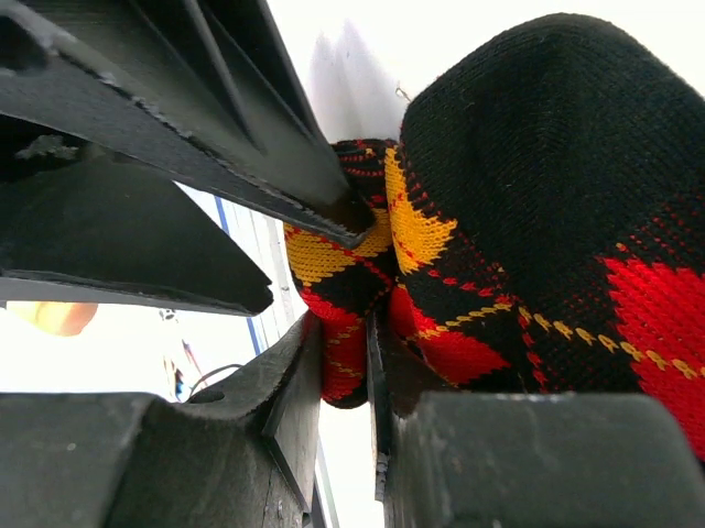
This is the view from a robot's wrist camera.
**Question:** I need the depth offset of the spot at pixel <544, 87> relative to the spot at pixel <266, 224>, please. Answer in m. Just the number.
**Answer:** -0.17

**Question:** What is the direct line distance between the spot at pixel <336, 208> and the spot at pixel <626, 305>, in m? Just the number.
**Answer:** 0.06

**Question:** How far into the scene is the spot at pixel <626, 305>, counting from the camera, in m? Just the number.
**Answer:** 0.07

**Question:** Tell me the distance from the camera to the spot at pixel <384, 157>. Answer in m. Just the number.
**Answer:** 0.11

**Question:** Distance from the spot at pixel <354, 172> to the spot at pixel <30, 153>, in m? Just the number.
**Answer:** 0.09

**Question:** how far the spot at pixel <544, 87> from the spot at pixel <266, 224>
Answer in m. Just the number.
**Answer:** 0.19

